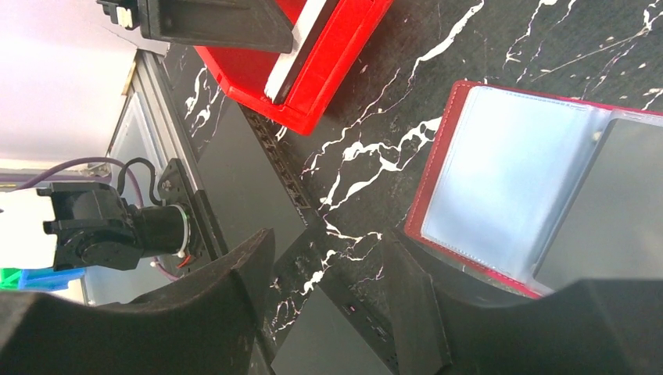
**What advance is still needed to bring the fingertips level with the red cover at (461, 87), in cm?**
9.7 centimeters.

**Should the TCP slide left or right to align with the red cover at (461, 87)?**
Right.

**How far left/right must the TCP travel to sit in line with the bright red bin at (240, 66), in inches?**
Left by 2.7 inches.

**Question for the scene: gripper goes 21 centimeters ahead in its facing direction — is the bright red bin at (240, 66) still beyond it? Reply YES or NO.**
NO.

